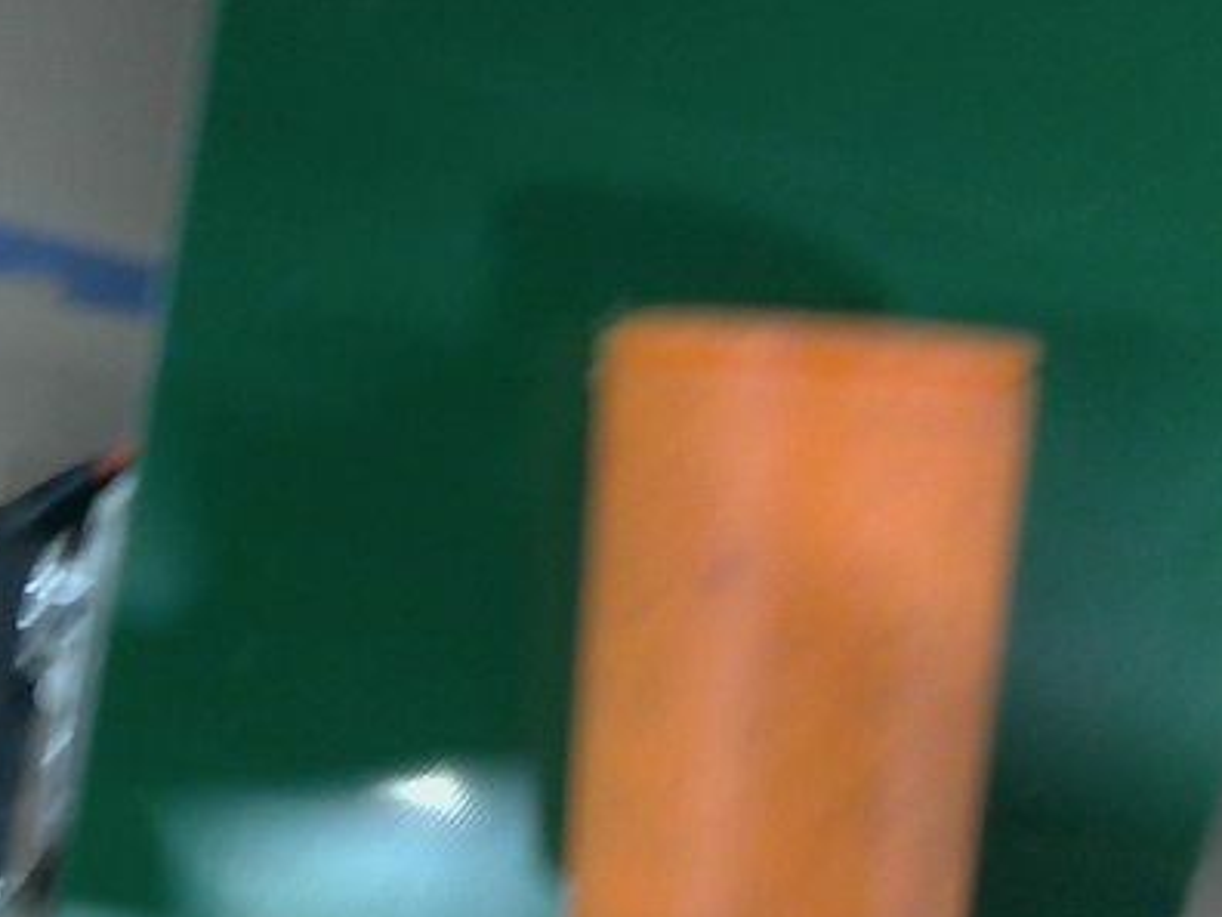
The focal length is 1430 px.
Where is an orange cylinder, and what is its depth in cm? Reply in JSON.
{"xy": [788, 702], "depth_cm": 15.6}
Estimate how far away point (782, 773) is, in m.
0.16
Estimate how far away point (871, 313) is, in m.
0.18
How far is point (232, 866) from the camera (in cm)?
18.5
